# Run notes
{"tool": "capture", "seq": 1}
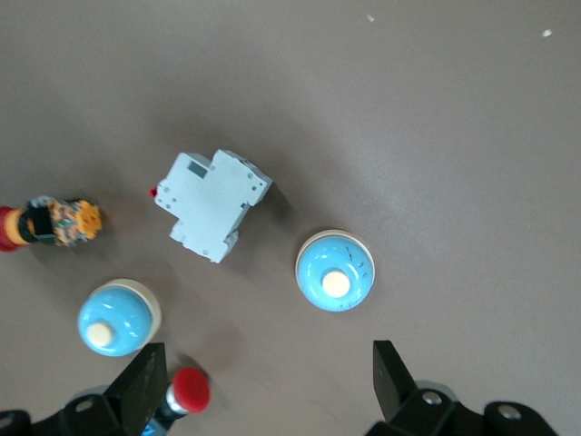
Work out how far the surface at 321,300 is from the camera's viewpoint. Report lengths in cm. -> Approx. 26.2 cm
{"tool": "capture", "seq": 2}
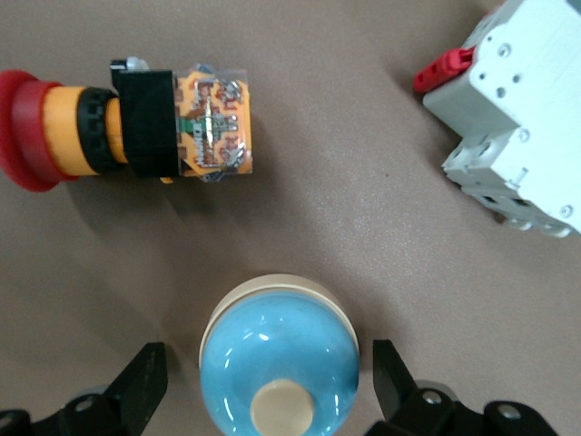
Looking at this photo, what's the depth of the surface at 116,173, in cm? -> Approx. 13.7 cm
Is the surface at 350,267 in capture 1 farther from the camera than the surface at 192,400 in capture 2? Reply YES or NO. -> YES
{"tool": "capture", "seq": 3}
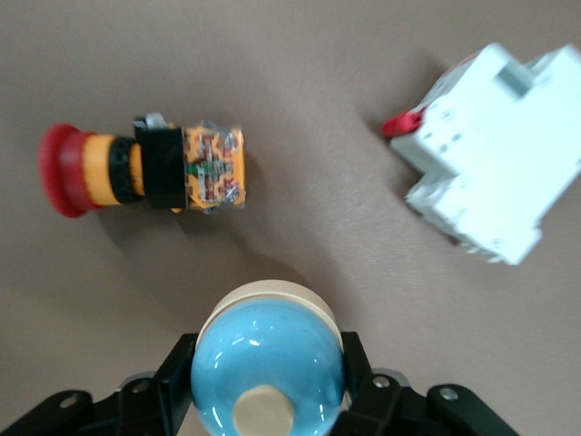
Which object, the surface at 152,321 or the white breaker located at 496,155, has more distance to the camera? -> The surface at 152,321
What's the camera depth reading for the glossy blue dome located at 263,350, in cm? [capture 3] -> Approx. 11.7 cm
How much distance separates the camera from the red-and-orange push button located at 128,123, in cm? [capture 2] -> Approx. 10.7 cm
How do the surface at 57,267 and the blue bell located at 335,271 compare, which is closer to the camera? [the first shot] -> The blue bell located at 335,271
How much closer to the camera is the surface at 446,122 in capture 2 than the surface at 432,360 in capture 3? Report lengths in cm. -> 4.5 cm
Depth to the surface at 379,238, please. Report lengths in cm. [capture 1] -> Approx. 28.7 cm
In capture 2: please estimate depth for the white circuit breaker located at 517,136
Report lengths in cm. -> Approx. 10.9 cm
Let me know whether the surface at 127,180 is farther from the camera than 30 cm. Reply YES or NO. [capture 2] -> NO
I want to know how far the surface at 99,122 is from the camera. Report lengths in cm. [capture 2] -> Approx. 10.6 cm
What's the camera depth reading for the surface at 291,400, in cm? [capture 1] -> Approx. 31.6 cm
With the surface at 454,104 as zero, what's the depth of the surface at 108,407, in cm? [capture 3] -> Approx. -2.3 cm
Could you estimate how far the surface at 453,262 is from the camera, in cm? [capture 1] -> Approx. 28.5 cm
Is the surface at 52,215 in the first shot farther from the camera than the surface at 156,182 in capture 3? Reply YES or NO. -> YES
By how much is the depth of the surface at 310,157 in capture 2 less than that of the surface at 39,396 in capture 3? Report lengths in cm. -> 4.0 cm
